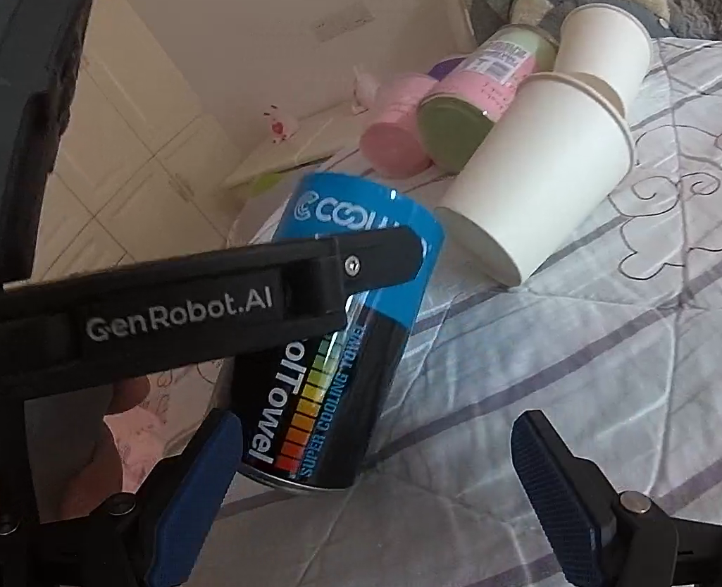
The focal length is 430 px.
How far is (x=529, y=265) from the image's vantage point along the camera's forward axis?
172 millimetres

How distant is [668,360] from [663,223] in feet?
0.250

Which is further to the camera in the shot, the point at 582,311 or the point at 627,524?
the point at 582,311

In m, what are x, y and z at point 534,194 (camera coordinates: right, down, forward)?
(0.071, -0.041, 0.166)

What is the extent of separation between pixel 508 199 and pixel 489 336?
0.059 m

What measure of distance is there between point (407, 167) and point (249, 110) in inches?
69.54

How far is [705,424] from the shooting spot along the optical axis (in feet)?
0.336

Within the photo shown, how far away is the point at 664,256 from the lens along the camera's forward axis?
0.155 m

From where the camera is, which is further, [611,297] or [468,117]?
[468,117]

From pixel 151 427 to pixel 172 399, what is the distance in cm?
58.6

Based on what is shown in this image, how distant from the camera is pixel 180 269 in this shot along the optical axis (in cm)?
7.2

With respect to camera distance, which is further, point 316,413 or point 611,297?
point 611,297

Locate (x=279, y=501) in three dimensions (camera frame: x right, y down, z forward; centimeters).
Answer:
(-3.7, 9.1, 17.4)

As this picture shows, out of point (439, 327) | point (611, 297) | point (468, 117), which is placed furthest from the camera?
point (468, 117)

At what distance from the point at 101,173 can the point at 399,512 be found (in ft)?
6.258

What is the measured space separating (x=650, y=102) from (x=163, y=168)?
76.24 inches

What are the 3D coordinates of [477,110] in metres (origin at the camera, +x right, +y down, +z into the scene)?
(0.068, -0.108, 0.235)

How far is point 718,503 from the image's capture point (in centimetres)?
8.3

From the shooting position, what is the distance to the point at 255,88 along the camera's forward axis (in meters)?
1.700

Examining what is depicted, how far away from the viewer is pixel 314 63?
1.468 meters

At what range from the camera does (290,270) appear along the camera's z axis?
87 mm

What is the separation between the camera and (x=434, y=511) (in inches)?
5.40

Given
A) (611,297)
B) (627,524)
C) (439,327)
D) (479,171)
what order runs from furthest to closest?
(439,327) > (479,171) > (611,297) > (627,524)
